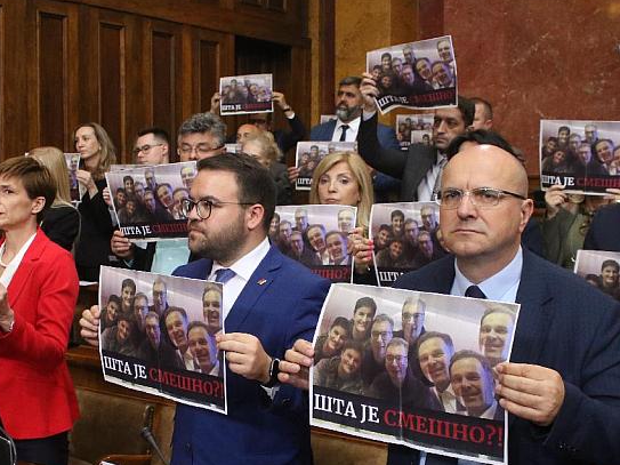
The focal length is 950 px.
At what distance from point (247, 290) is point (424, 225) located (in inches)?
45.8

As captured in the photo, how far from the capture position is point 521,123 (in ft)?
28.5

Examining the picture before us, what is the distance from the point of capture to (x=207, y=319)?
2.08 metres

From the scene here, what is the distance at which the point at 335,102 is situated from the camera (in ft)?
30.2

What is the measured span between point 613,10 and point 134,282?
6947 mm

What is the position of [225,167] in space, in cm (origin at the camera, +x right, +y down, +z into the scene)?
(-22, -17, 248)

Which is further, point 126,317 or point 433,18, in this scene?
point 433,18

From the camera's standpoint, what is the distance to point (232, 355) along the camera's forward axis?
6.70 ft

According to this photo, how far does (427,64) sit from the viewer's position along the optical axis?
428cm

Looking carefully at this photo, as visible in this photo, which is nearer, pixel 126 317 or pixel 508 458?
pixel 508 458

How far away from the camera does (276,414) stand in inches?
89.9

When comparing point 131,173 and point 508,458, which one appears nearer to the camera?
point 508,458

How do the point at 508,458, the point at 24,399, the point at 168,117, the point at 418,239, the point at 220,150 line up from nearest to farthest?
the point at 508,458 < the point at 24,399 < the point at 418,239 < the point at 220,150 < the point at 168,117

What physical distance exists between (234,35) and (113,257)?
4.04 meters

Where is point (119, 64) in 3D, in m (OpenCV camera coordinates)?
(-1.48, -1.30, 7.38)

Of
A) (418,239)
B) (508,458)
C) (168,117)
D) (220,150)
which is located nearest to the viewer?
(508,458)

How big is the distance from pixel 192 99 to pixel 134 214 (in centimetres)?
442

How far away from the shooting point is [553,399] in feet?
5.39

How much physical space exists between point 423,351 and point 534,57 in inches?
289

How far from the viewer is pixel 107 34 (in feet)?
23.8

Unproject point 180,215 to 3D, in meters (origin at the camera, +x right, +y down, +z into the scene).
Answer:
(-0.51, -0.07, 3.72)

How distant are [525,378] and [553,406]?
73 millimetres

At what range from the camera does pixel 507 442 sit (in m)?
1.68
